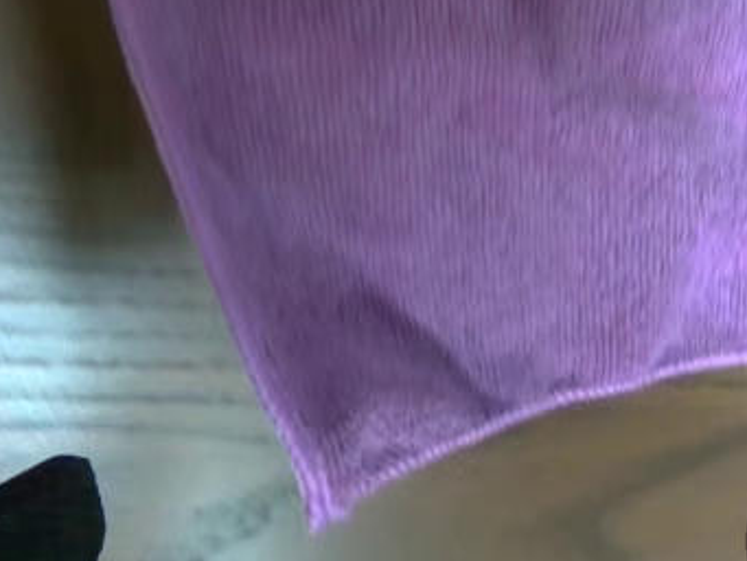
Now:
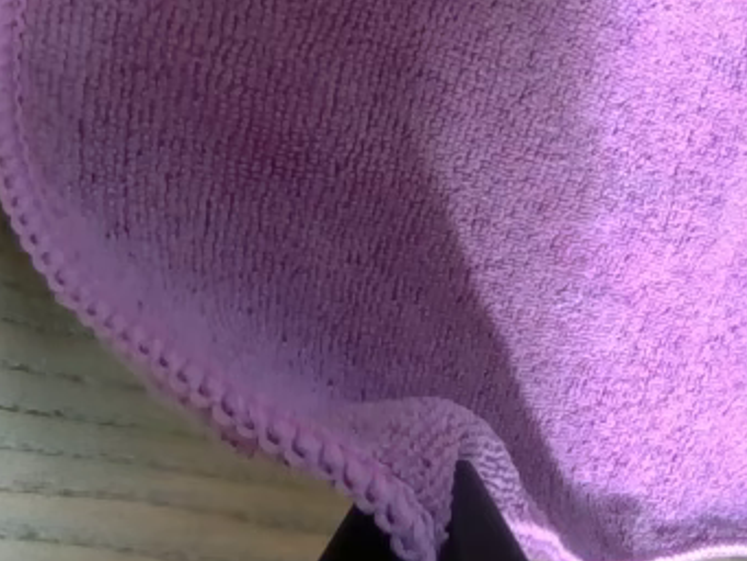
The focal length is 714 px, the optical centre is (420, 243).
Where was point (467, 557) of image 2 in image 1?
on the gripper
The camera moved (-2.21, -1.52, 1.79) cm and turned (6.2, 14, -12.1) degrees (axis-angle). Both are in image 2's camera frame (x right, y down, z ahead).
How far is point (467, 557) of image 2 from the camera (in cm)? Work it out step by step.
In image 1: it moves with the camera, so can't triangulate
Estimated depth ~ 6.6 cm
